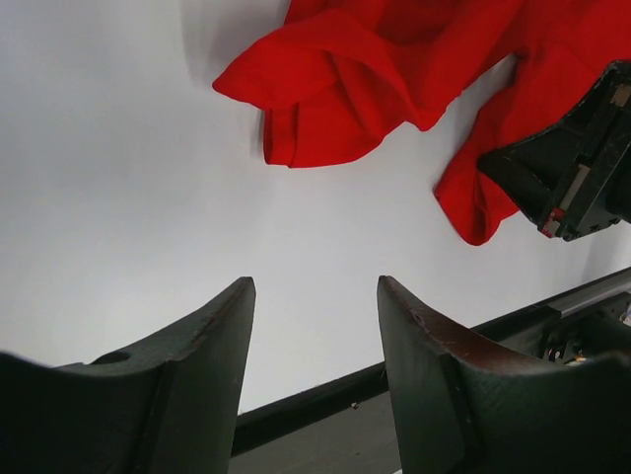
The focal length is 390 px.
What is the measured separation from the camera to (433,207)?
30.2cm

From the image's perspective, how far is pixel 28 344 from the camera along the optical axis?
0.193 meters

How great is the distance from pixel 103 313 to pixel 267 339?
106mm

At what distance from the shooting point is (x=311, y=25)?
0.517 feet

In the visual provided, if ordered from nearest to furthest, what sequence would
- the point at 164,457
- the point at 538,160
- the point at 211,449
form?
the point at 164,457 → the point at 211,449 → the point at 538,160

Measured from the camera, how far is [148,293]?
0.214 metres

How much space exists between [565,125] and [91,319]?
28.3 centimetres

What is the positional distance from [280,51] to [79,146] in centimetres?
10.1

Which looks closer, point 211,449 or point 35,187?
point 211,449

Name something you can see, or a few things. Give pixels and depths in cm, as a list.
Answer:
- red cloth (345,89): 20.6 cm

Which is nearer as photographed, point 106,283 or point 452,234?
point 106,283

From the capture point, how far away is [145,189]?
0.639 feet

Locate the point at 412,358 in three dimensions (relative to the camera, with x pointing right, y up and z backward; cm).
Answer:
(2.4, -3.0, -9.8)

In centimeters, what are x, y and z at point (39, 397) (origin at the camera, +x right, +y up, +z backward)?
(-3.0, -1.7, -4.1)

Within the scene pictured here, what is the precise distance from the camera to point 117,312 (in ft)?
0.688

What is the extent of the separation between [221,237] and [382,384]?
0.218 metres

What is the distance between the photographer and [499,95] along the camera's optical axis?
279 millimetres

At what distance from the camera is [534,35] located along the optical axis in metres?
0.269
